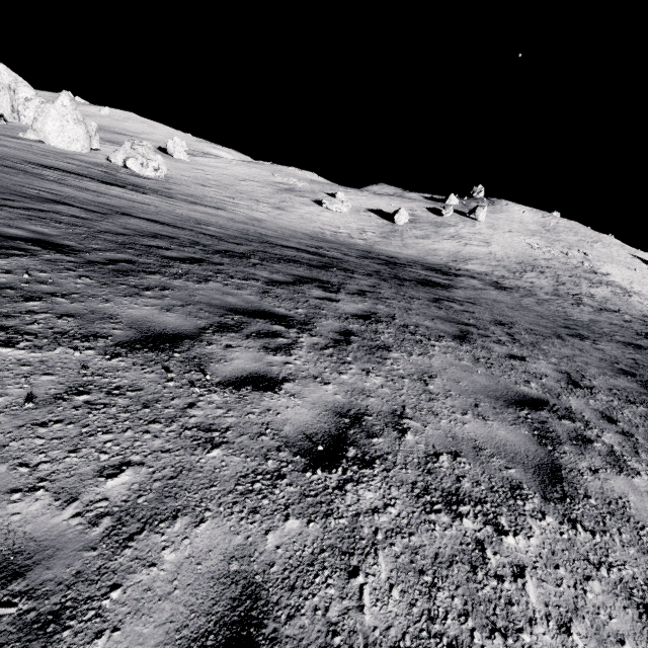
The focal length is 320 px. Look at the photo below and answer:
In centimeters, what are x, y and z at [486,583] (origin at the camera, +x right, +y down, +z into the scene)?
(96, 154, 192)

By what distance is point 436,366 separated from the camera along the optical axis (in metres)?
4.98

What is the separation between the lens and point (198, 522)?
5.89 feet

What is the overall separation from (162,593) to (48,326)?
279cm

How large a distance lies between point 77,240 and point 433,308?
8.70 meters

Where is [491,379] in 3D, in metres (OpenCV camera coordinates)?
(2.63, 0.87, 5.09)

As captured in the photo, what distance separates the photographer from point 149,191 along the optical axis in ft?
75.7

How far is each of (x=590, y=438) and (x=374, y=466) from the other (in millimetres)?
3309

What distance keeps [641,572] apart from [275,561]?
2.65 m

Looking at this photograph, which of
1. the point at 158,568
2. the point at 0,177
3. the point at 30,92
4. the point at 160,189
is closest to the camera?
the point at 158,568

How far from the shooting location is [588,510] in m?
2.78

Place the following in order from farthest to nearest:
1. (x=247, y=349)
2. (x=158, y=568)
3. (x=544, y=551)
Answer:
(x=247, y=349) > (x=544, y=551) > (x=158, y=568)

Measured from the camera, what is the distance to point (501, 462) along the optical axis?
10.1 ft

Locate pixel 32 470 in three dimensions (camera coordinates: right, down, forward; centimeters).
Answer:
(-163, 82, 181)

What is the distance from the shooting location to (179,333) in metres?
3.71

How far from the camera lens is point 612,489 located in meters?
3.16

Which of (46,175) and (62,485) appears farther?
(46,175)

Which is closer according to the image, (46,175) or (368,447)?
(368,447)

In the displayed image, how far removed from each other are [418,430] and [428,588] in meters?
1.51

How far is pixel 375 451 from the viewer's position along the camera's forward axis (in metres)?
2.75

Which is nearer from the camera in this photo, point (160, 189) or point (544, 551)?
point (544, 551)

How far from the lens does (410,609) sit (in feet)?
5.52

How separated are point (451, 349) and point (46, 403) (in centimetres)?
567
